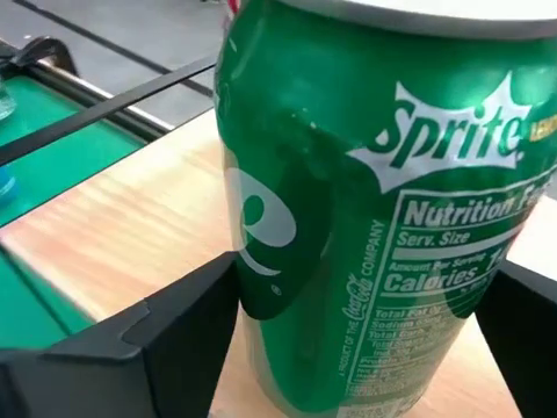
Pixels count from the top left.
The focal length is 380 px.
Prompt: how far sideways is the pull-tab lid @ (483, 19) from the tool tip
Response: Roughly 1.0 centimetres to the right for the pull-tab lid @ (483, 19).

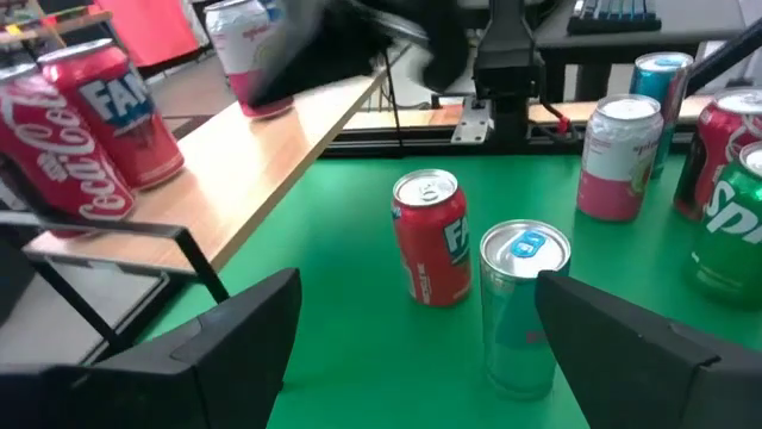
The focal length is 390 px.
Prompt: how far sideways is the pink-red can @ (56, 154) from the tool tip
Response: Roughly 24.8 centimetres to the left for the pink-red can @ (56, 154).

